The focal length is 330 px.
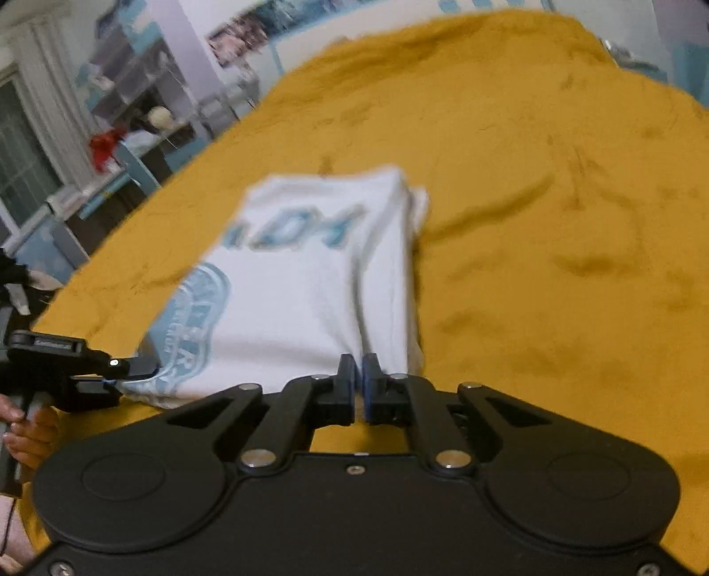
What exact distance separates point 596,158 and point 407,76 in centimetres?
103.7

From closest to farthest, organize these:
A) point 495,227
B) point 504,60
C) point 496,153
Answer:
point 495,227 < point 496,153 < point 504,60

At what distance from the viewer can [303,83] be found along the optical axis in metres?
1.311

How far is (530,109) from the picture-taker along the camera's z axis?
43.5 centimetres

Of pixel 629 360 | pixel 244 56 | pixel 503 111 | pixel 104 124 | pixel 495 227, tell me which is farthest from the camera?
pixel 104 124

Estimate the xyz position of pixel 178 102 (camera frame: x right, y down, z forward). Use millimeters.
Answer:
(-1241, -1307, 1839)

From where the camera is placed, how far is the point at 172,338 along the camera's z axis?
0.212 metres

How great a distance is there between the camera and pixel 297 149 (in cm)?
68.0

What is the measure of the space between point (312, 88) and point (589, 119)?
1236mm

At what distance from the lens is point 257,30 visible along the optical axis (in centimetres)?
154.2

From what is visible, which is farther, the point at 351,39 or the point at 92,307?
the point at 351,39

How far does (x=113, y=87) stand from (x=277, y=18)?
59.35 inches

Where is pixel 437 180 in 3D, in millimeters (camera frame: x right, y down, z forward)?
(87, -112, 330)

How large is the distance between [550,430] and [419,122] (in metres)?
0.582

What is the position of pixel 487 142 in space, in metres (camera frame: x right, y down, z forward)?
(0.169, -0.185, 0.372)

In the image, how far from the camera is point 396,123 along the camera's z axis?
580 mm

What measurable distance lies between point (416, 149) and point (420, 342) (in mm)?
334

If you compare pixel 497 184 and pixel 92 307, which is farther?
pixel 92 307

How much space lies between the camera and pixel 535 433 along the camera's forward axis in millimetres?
63

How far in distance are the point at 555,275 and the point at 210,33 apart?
96.82 inches

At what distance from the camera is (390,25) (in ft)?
4.432

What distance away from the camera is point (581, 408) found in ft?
0.390

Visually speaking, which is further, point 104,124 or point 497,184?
point 104,124
